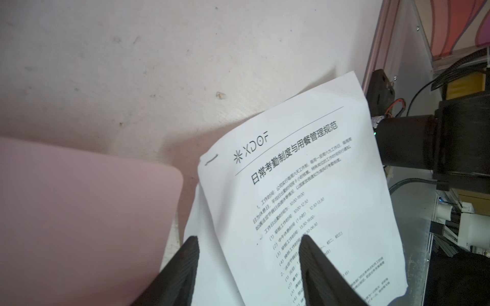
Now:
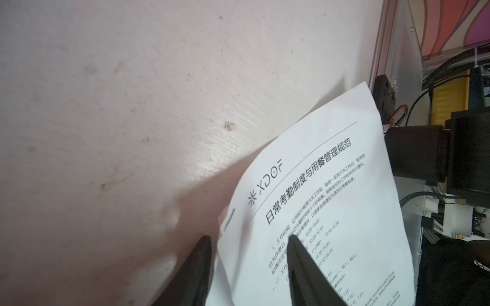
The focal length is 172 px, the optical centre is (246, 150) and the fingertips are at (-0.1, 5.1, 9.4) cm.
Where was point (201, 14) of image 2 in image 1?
[200, 5]
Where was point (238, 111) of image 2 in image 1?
[228, 85]
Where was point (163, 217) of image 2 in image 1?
[162, 157]
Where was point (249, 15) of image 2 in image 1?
[242, 8]
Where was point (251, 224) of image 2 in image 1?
[236, 180]
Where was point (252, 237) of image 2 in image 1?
[237, 192]
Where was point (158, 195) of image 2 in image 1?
[160, 140]
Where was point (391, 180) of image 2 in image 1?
[380, 168]
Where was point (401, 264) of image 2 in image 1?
[390, 252]
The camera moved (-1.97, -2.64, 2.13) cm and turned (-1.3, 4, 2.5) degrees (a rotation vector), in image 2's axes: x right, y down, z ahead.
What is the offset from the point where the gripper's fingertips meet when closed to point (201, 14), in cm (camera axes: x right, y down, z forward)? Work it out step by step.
Match in image 1: (200, 5)
Lens distortion: small
Without the rotation = (200, 5) rotated by (1.3, -4, -2.5) degrees = (179, -3)
Shift in x = 179 - 201 = -22 px
Pixels from centre = 179 - 246 = -67 px
Depth = (focal length * move right - pixels from centre * move ahead) / shift = (172 * (-1.97) - (-67) * 2.13) / (-22) = (-338.84 - (-142.71)) / (-22) = -196.13 / (-22) = 8.9 cm
Right of the camera: about -2.4 cm
Down from the camera: about -6.6 cm
Offset = (right, down, depth) - fingertips = (-2.4, -6.6, 8.9) - (-0.1, 5.1, 9.4) = (-2.3, -11.7, -0.5) cm
Between the fingers? no
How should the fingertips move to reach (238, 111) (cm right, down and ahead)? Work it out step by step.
Match in image 1: (228, 85)
Lens distortion: small, but non-square pixels can throw off triangulation
Estimated depth: about 10.7 cm
Right of the camera = (x - centre x) * depth / focal length = (238 - 246) * 10.7 / 172 = -0.5 cm
Down from the camera = (y - centre y) * depth / focal length = (111 - 150) * 10.7 / 172 = -2.4 cm
Offset = (right, down, depth) - fingertips = (-0.5, -2.4, 10.7) - (-0.1, 5.1, 9.4) = (-0.4, -7.5, 1.3) cm
Between the fingers? no
